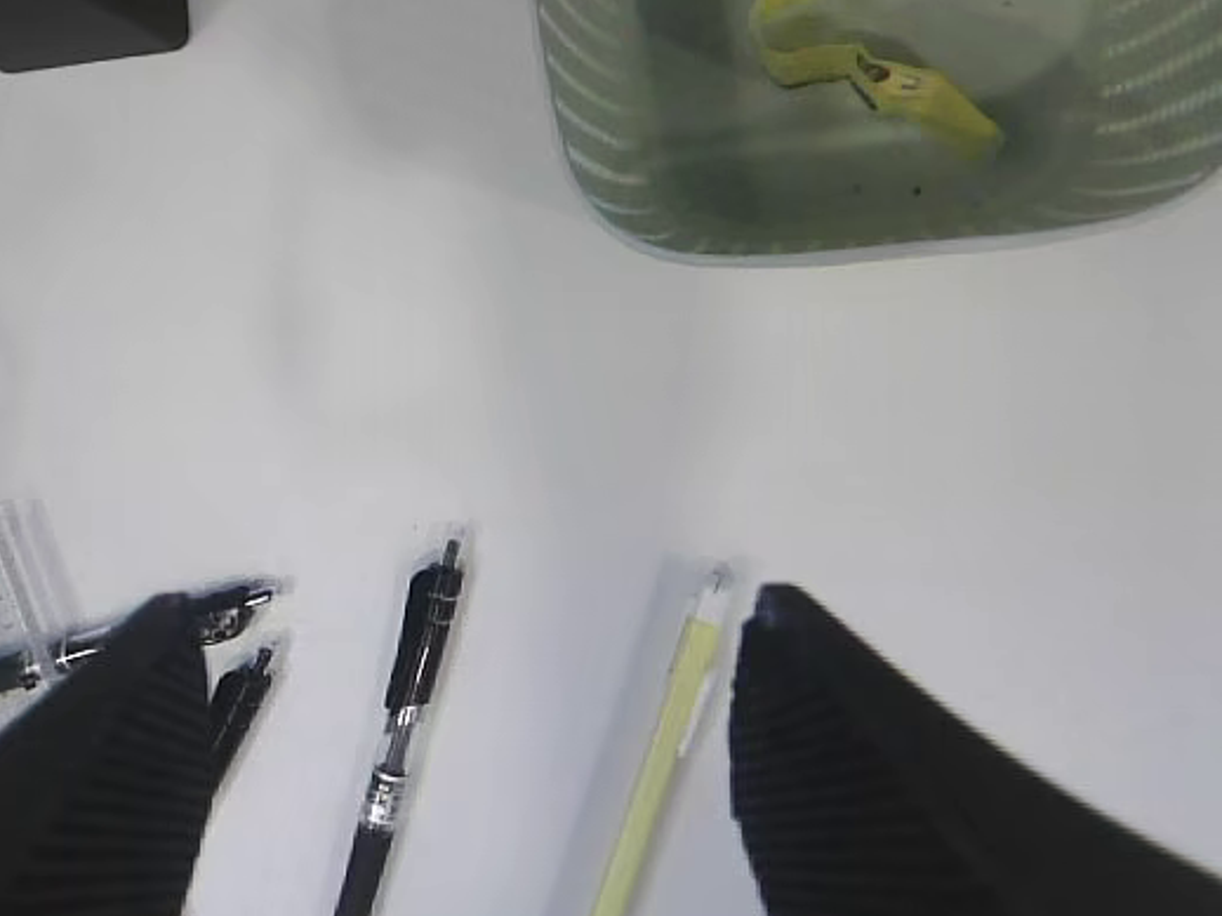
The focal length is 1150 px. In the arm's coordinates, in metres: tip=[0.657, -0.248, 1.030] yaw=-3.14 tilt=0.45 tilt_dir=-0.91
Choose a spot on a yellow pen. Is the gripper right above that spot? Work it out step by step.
Yellow pen: pixel (691, 681)
Where the gripper would land: (667, 406)
Offset right in the picture ~ 0.009 m
Offset up in the picture ~ -0.077 m
Picture right, in the arm's axes = (cos(yaw), sin(yaw)) = (cos(-3.14), sin(-3.14)) = (-1.000, -0.002)
Picture up, in the arm's axes = (-sin(yaw), cos(yaw)) = (0.002, -1.000)
Move = offset right * picture right + offset up * picture up = 0.009 * (-1.000, -0.002) + (-0.077) * (0.002, -1.000) = (-0.009, 0.077) m
Target = tip + move = (0.657, -0.248) + (-0.009, 0.077) = (0.648, -0.171) m
Distance to move = sqrt((-0.009)**2 + 0.077**2) = 0.078 m
Lined up (within 0.02 m)? 0.078 >= 0.02, so no
